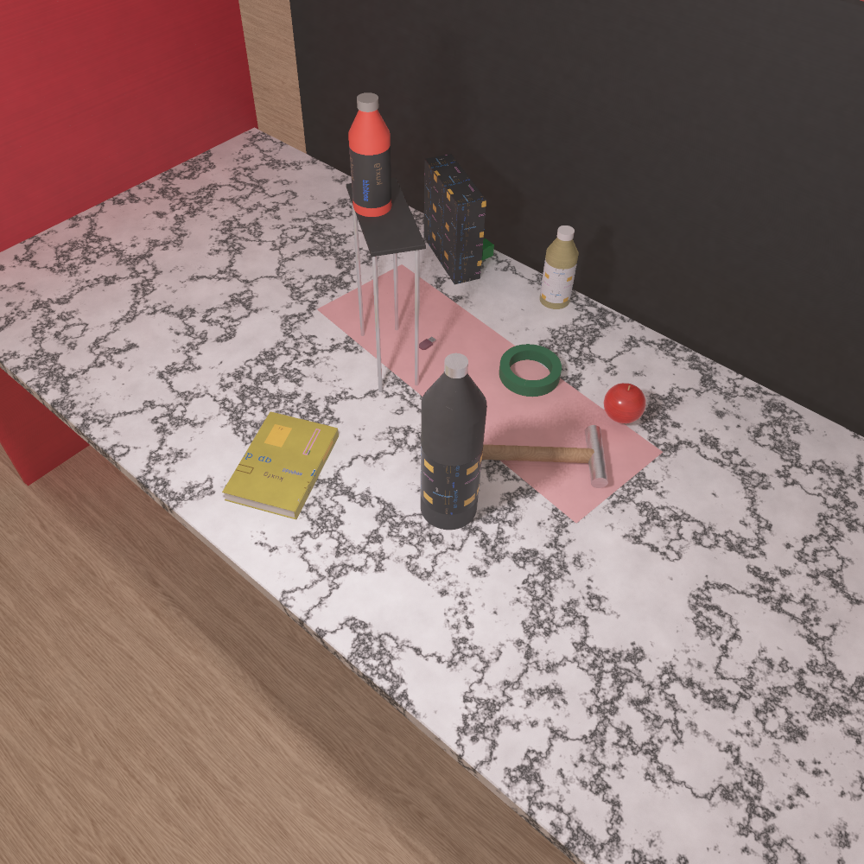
2 m — is the hammer located at (x=559, y=454) closer than that to the camera? Answer in JSON.
=> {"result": true}
Which is farther out, the box located at (x=454, y=218) or the bottle located at (x=452, y=446)? Answer in JSON.
=> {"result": "box"}
depth of the surface at (x=200, y=558)
Use m. Answer in JSON.
=> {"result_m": 1.89}
how far away is the surface at (x=636, y=688) from the camera in this shot
Use m. Answer in JSON.
=> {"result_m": 1.07}
Identify the one closer to the camera: the surface at (x=448, y=239) or the surface at (x=416, y=150). Answer in JSON.
=> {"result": "surface at (x=448, y=239)"}
Looking at this photo, is the surface at (x=239, y=469) or the surface at (x=486, y=250) farther from where the picture was taken? Answer in JSON.
=> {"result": "surface at (x=486, y=250)"}
